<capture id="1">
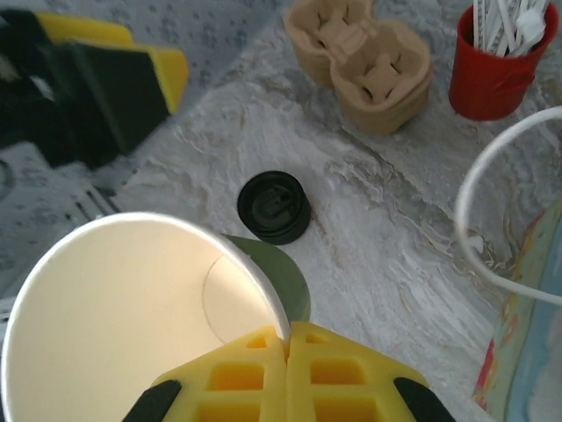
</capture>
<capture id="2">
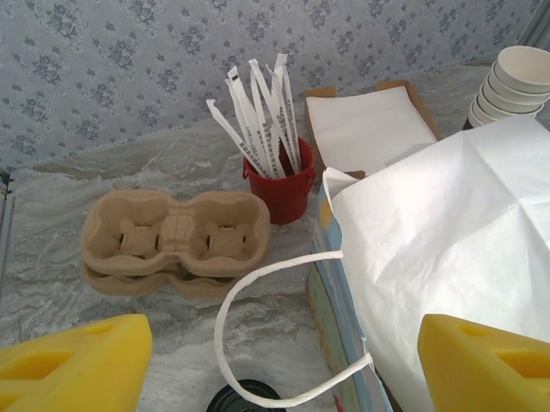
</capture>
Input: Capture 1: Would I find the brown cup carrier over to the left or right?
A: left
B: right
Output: B
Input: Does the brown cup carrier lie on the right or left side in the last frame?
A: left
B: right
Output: A
